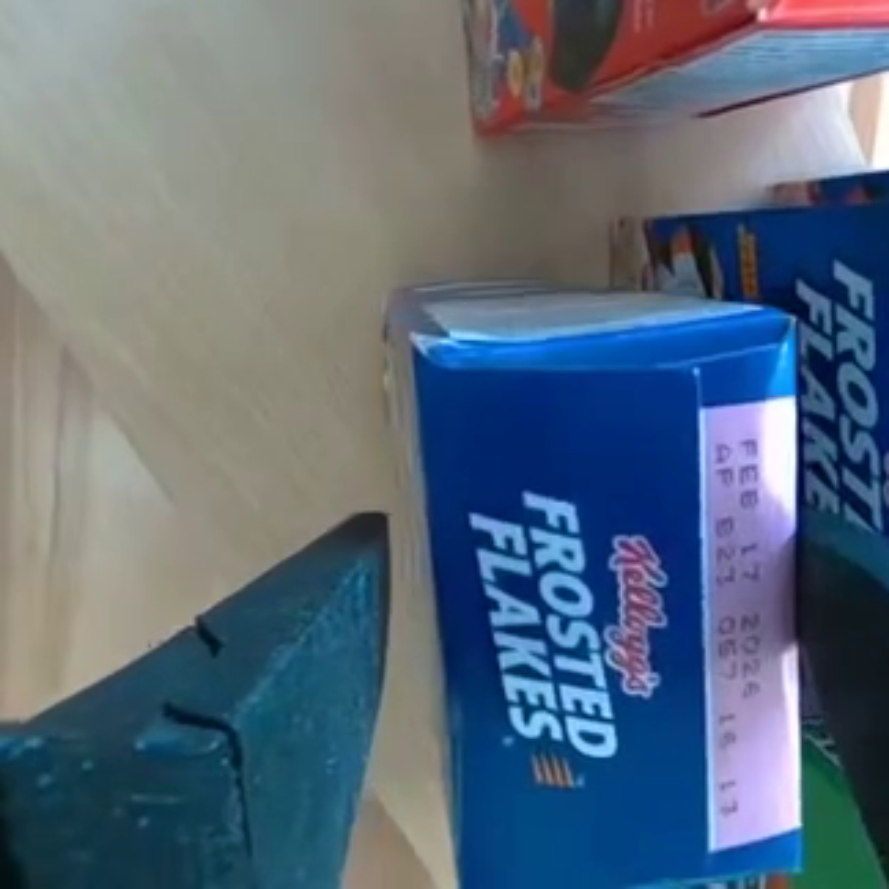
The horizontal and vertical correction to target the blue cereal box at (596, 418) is 0 centimeters left and 2 centimeters up.
